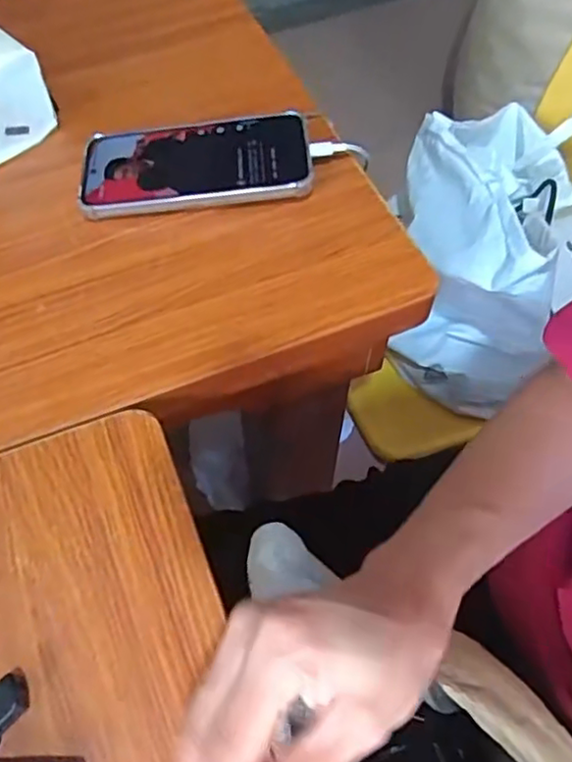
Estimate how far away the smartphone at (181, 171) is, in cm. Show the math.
Edge pixels: (81, 182), (310, 153)
Actual span across the view ≈ 17.2 cm
Span in the image = sqrt((310 - 81)^2 + (182 - 153)^2) = 231 px
Focal length ≈ 630 px
Depth = focal length * actual span / span in the image = 630 * 17.2 / 231 = 46.9 cm
